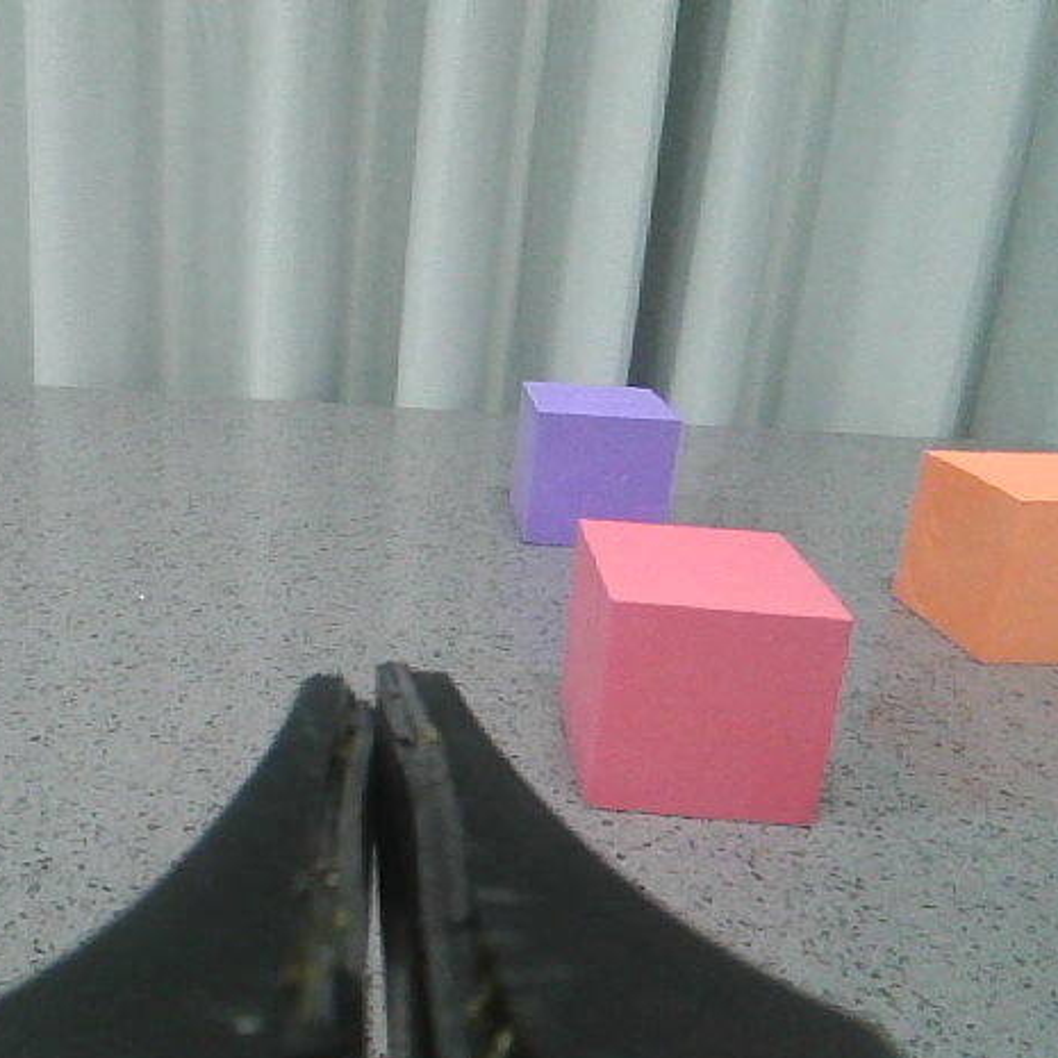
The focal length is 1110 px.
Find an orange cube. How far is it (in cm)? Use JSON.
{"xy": [1004, 551], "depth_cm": 39.2}
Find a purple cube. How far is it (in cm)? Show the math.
Location: (592, 460)
Edge pixels: (516, 461), (673, 471)
Size in pixels = sqrt((673 - 516)^2 + (471 - 461)^2) = 157 px
True size ≈ 6.8 cm
Depth = focal length * true size / size in pixels = 1110 * 6.8 / 157 = 48.1 cm
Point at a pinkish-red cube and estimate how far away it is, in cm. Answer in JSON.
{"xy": [701, 667], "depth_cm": 28.5}
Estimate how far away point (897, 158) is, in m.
0.687
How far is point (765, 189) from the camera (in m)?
0.683
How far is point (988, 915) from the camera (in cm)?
26.8
